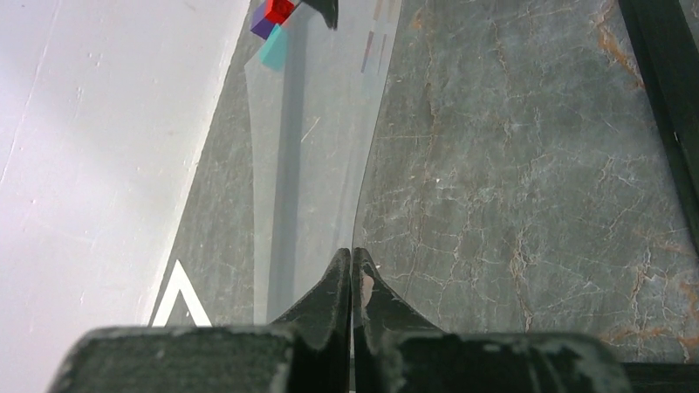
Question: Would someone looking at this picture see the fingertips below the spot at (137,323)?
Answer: No

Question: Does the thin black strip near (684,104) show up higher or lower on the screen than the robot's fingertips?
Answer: Higher

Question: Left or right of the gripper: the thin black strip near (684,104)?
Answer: Right

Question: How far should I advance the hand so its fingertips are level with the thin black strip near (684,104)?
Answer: Approx. 0.057m

